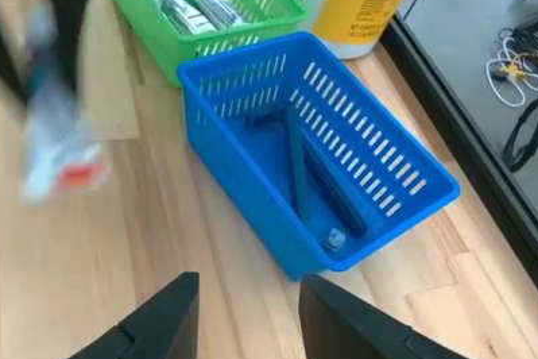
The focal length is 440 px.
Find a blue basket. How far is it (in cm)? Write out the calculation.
Pixel: (279, 72)
Edge pixels: (230, 196), (370, 92)
Size in pixels = √((370 − 230)² + (196 − 92)²) = 174 px
Actual size ≈ 11.4 cm
Distance = focal length × actual size / size in pixels = 440 × 11.4 / 174 = 28.8 cm
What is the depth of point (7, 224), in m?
0.245
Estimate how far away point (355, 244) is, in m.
0.283
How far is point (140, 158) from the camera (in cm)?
28.8
